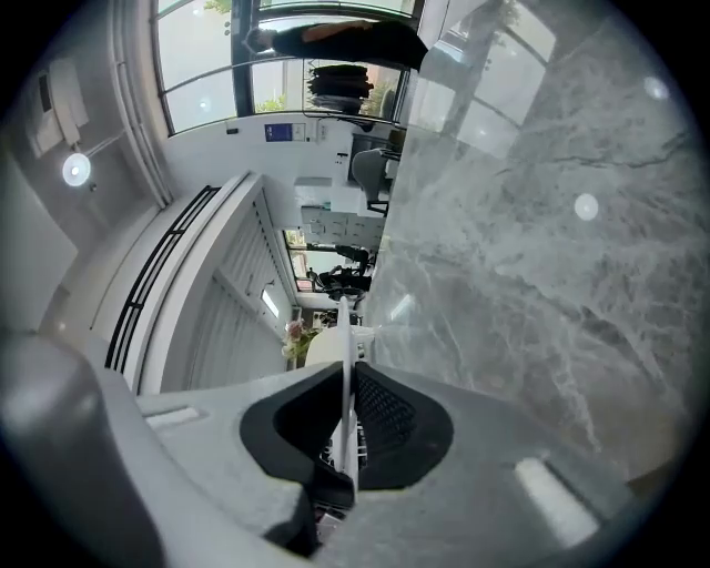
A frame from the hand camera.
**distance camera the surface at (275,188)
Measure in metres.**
I'd say 2.892 metres.

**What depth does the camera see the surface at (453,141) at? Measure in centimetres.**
Estimated at 21.0 centimetres.

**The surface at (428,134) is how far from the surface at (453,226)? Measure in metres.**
I get 0.237 metres.

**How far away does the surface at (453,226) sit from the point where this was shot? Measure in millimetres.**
Around 238 millimetres.

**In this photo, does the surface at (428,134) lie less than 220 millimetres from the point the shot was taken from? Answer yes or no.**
No.

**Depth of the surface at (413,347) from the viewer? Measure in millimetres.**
About 345 millimetres.

